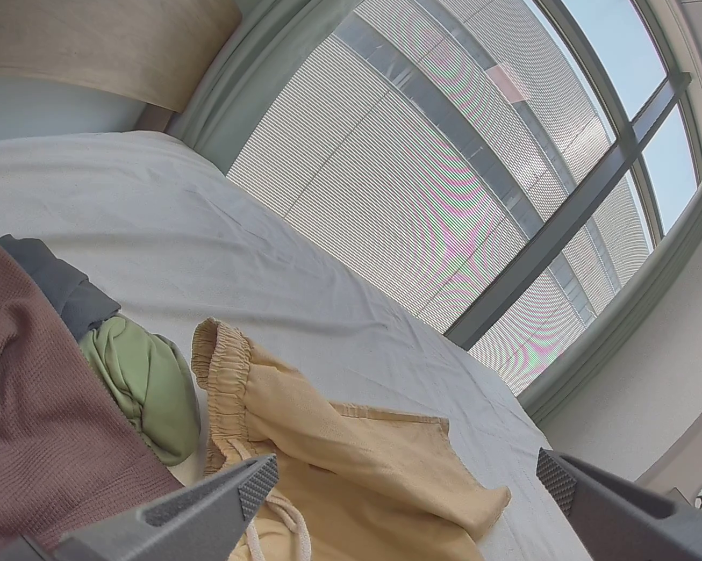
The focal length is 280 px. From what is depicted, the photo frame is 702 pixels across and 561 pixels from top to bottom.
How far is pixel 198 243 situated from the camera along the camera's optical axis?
1.551ft

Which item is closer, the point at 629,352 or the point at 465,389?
the point at 465,389

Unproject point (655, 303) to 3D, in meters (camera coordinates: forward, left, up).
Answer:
(1.301, -2.225, -0.093)

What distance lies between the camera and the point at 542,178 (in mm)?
1204

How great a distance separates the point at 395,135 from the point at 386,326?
0.796 m

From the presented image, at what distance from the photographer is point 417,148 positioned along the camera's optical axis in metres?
1.110

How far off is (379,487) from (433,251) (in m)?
1.205

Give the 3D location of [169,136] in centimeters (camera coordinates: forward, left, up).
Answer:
(81.7, 61.2, 48.2)

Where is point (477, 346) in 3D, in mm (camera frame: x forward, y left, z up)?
(1394, -691, -355)

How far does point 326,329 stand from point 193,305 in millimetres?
254

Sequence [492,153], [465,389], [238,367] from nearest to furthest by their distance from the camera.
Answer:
[238,367] → [465,389] → [492,153]

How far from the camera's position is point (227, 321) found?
0.364m

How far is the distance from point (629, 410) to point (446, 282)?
1.562 metres

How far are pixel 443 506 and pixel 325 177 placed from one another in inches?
44.21

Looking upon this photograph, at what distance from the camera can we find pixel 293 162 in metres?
1.073

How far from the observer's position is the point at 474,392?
2.748 ft

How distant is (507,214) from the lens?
49.49 inches

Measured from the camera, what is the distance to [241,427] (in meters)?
0.184

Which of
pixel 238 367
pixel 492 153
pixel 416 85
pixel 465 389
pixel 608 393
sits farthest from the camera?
pixel 608 393

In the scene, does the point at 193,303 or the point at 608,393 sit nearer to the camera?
the point at 193,303

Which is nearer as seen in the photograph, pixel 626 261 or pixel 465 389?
pixel 465 389

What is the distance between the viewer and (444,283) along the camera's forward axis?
1360 mm

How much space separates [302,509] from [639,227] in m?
2.365
